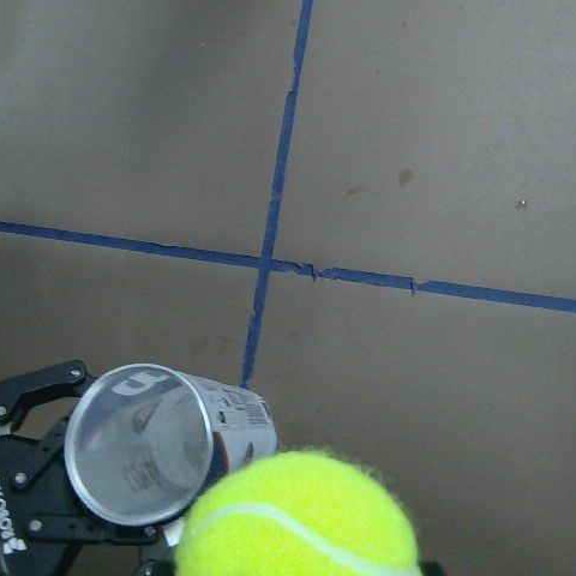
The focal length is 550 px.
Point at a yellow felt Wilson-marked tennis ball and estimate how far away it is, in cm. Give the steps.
Position in the image: (298, 513)
Edge pixels: (189, 513), (403, 513)
Span in the image = 403 - 189 = 214 px
Actual span ≈ 6.5 cm
Depth = focal length · actual span / span in the image = 550 · 6.5 / 214 = 16.7 cm
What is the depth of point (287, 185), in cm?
49.5
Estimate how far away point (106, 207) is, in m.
0.530
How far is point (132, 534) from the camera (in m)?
0.281
